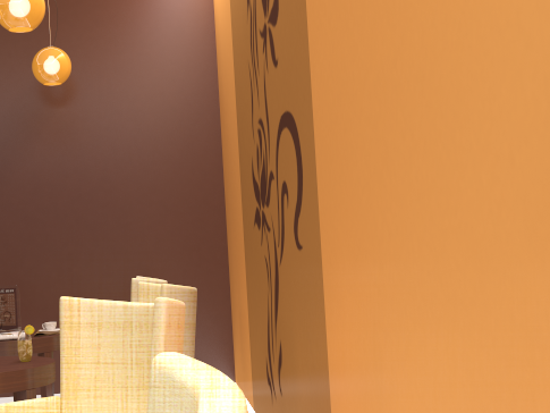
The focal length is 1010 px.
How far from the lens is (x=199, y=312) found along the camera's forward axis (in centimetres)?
813

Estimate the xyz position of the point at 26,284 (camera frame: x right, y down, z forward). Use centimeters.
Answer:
(-199, 62, 793)

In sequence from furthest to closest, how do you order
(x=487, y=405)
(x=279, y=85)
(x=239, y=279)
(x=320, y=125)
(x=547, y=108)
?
(x=239, y=279) > (x=279, y=85) > (x=320, y=125) > (x=487, y=405) > (x=547, y=108)

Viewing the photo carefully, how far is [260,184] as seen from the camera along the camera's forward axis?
550cm

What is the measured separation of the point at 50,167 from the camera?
802 cm

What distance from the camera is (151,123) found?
8168mm

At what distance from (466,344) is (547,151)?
562mm

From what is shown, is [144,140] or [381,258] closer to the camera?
[381,258]

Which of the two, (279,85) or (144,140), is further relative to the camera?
(144,140)

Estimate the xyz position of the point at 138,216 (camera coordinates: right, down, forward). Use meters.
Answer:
(-1.11, 0.08, 8.11)

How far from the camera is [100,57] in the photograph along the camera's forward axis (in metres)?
8.14

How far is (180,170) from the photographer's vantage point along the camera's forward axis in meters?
8.18

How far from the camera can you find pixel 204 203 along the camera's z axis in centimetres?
818

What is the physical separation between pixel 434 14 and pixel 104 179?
625 centimetres

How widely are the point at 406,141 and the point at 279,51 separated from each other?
2168mm

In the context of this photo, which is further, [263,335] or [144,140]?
[144,140]

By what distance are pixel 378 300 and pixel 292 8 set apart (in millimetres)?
1646

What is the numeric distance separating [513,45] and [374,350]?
133 cm

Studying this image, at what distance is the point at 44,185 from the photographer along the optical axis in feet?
26.3

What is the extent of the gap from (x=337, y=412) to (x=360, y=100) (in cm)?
118

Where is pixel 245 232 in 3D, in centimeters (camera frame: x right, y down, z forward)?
(-19, 17, 654)

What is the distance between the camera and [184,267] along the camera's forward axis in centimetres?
814

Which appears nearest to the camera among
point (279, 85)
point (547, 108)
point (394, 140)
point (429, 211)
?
point (547, 108)
